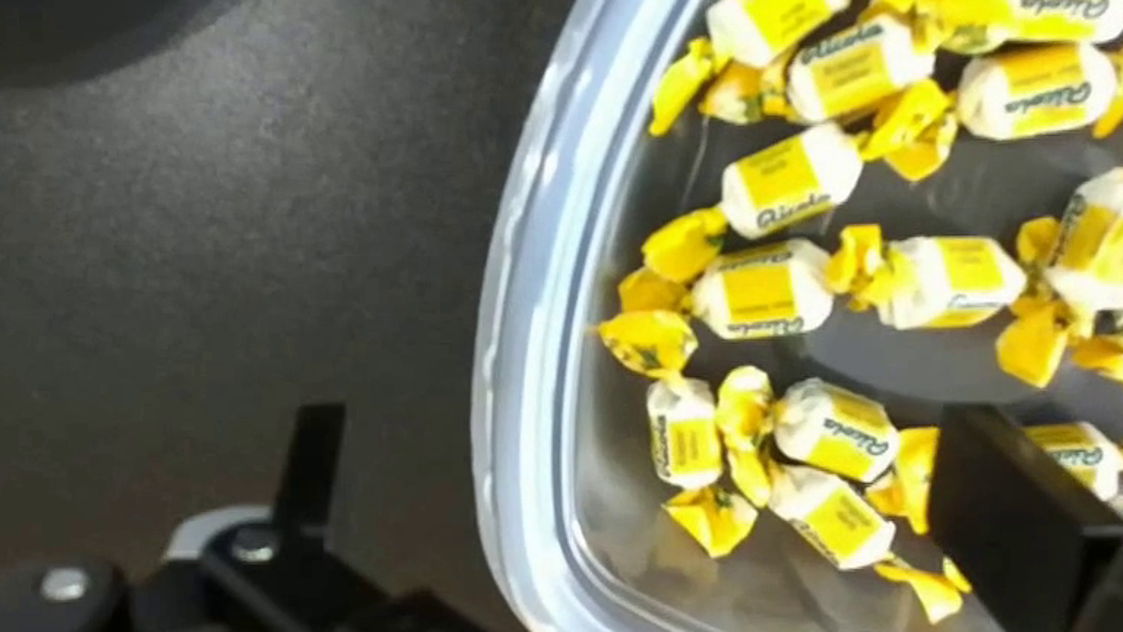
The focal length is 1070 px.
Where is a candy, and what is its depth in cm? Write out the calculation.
Pixel: (832, 433)
Edge pixels: (777, 407), (895, 455)
Span in pixels = sqrt((895 - 777)^2 + (455 - 407)^2) = 127 px
Actual span ≈ 2.5 cm
Distance = focal length * actual span / span in pixels = 1070 * 2.5 / 127 = 21.1 cm
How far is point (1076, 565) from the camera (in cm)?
12.7
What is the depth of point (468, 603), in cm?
26.1
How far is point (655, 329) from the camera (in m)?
0.215
